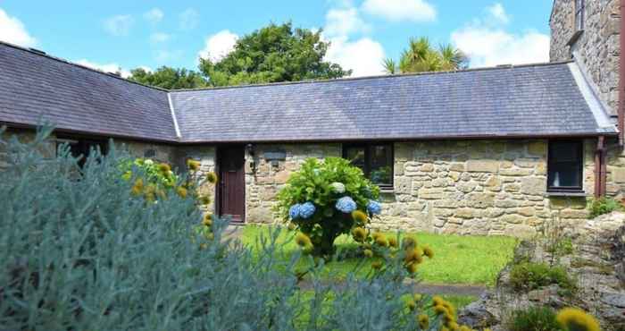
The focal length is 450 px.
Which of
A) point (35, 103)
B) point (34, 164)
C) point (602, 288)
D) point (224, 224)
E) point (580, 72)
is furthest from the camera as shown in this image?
point (580, 72)

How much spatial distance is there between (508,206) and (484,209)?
0.52 m

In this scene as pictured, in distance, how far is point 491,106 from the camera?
1109 centimetres

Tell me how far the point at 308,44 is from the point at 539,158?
2234 cm

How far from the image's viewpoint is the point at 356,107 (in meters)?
12.3

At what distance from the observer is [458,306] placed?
4.81m

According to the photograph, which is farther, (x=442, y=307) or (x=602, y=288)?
(x=602, y=288)

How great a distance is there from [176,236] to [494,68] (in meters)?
12.4

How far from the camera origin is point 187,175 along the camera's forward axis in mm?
2121

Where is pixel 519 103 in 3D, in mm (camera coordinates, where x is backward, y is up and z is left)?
(-10945, 1507, -5019)

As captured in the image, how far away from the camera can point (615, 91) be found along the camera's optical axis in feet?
30.0

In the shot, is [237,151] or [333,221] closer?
[333,221]

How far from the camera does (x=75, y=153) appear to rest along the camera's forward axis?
32.8ft

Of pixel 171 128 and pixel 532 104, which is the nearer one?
pixel 532 104

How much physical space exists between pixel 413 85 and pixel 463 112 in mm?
2024

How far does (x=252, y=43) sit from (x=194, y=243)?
29.8 metres

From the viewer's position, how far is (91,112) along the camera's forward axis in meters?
10.7

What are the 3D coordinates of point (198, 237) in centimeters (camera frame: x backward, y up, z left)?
(-158, -25, 40)

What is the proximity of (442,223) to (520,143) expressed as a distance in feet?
8.24

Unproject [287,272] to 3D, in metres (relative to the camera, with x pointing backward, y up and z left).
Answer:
(-1.53, -0.36, 0.08)

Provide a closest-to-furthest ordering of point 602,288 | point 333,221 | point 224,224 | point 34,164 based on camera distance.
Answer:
point 34,164 < point 224,224 < point 602,288 < point 333,221

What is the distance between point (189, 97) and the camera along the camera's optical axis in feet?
49.1

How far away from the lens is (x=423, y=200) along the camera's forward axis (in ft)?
35.5
